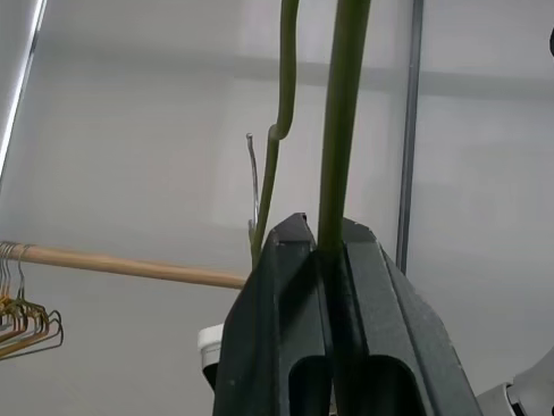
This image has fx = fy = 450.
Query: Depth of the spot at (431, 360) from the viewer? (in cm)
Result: Somewhere near 6 cm.
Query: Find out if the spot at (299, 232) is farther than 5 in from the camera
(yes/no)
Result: No
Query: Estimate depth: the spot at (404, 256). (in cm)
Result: It's about 119 cm away.
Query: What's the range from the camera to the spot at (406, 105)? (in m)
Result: I'd say 1.25 m.
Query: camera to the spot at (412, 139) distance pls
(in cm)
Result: Its depth is about 123 cm.
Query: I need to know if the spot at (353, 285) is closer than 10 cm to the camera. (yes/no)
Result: Yes
